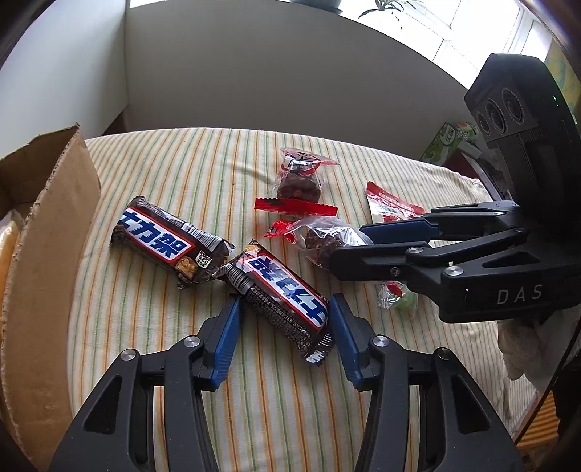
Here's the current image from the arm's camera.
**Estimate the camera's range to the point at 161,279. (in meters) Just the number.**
0.119

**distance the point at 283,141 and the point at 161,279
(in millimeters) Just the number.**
175

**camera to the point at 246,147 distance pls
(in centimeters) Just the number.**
19.9

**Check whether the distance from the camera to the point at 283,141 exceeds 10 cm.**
yes

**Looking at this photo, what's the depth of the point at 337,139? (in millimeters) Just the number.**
710

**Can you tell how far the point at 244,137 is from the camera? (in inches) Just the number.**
8.2

